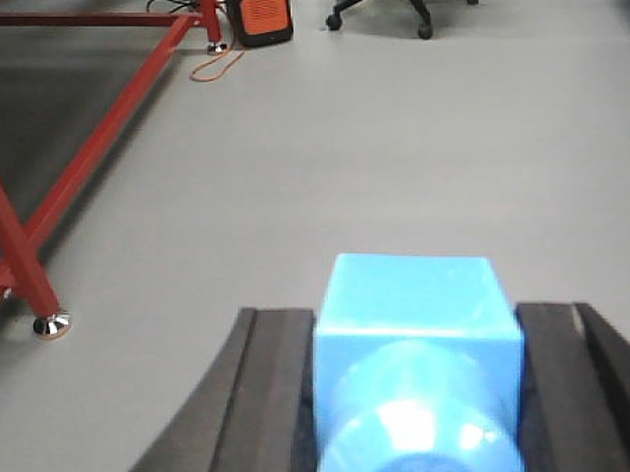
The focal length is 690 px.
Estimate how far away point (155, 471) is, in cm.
7.9
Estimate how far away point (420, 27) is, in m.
2.59
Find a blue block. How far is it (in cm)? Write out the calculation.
Location: (416, 337)
Endpoints: (315, 390), (519, 390)
Size in pixels = 519 - 315 = 204 px
True size ≈ 2.9 cm
Distance from the camera = focal length * true size / size in pixels = 690 * 2.9 / 204 = 9.8 cm
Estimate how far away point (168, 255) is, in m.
1.73
